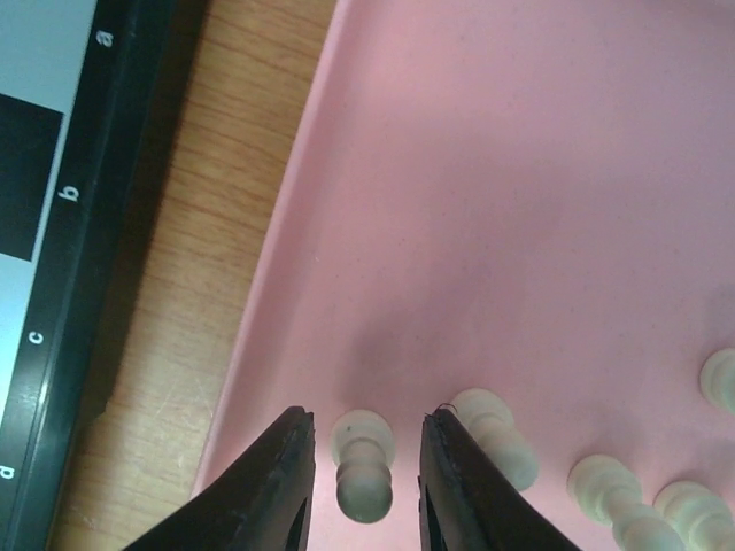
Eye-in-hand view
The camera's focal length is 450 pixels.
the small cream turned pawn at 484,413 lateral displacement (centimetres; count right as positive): 2.6
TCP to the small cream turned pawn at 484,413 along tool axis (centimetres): 0.9
